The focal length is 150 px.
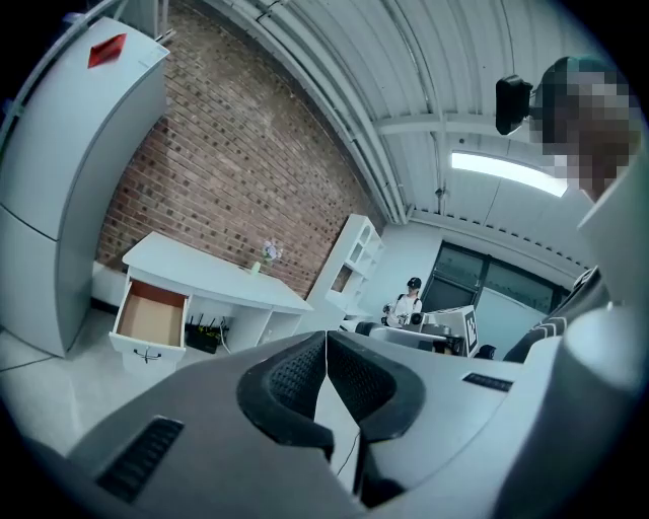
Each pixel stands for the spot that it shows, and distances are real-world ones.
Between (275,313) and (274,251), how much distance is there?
0.581 m

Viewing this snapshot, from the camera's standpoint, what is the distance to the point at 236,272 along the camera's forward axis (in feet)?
3.844

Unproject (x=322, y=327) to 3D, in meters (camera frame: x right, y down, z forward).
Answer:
(-0.047, 0.886, 1.830)

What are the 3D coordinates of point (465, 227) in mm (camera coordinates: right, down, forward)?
(2829, -619, 2447)

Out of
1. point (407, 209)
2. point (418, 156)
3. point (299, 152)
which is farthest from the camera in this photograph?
point (407, 209)

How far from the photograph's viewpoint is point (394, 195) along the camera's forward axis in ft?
7.582

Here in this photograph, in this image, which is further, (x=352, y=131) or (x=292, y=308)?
(x=352, y=131)

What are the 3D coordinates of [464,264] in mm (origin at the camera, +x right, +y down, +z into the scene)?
(2942, 130, 2606)

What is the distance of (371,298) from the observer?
286.0 cm

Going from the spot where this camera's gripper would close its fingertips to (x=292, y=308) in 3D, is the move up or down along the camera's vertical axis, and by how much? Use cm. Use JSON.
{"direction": "down", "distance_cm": 35.6}

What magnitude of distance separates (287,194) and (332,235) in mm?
924

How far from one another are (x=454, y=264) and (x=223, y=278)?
3.875m

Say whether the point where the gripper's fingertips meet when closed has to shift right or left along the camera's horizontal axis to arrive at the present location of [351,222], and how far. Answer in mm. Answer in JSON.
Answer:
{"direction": "right", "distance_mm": 355}

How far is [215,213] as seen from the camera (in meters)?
1.086

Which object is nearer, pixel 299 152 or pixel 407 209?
pixel 299 152

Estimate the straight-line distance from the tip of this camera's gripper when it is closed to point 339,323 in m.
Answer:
1.794

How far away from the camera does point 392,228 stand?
127.37 inches

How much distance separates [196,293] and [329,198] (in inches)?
69.81

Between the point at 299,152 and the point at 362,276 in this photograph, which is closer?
the point at 299,152

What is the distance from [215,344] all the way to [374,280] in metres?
2.740

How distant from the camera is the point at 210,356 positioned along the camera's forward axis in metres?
1.012

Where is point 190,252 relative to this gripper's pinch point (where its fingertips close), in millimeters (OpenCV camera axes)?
(-1019, -91, 803)

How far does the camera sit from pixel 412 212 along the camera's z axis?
10.074 ft

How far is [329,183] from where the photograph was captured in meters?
1.867

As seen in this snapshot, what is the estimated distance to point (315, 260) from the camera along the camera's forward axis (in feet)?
7.003

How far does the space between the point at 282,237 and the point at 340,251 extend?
0.835 m

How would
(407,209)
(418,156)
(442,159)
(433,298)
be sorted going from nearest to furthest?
(442,159)
(418,156)
(433,298)
(407,209)
